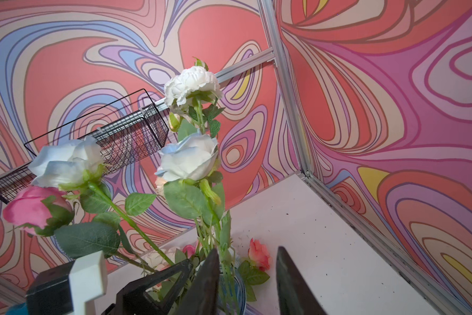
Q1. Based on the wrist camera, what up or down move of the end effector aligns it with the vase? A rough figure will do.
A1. The vase is 19 cm down.

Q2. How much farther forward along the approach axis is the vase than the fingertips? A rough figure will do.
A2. 9 cm forward.

